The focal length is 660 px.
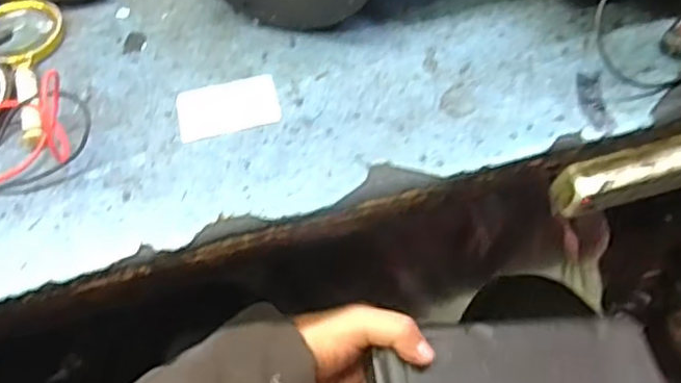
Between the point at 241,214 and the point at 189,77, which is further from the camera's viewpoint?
the point at 189,77

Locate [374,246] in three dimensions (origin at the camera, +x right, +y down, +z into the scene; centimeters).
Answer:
(5.0, 7.8, 99.6)

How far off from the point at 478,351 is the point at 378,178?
6.74 inches

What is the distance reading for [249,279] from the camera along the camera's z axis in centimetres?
108.0

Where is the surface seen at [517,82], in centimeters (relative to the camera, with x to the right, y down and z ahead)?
(13.2, -8.2, 49.1)

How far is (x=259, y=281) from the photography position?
1081mm

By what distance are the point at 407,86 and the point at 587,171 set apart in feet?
0.473

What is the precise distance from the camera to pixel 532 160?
0.469 m

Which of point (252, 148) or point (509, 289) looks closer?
point (252, 148)

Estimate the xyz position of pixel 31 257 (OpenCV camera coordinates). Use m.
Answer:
(-0.200, 0.042, 0.426)

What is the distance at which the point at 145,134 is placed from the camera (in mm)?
473

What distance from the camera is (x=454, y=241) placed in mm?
979

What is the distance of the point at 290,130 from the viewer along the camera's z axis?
18.56 inches

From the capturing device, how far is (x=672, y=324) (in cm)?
118.0

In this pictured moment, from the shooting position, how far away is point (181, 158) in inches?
18.18

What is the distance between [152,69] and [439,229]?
1.892 ft

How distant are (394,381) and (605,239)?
24.46 inches

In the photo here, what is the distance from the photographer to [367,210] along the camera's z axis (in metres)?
0.453

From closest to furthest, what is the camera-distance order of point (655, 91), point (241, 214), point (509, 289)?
point (241, 214)
point (655, 91)
point (509, 289)

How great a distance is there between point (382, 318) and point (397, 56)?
198mm

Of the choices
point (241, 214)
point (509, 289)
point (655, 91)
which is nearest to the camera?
point (241, 214)

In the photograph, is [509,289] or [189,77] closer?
[189,77]

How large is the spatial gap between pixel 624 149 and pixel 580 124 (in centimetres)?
4.4
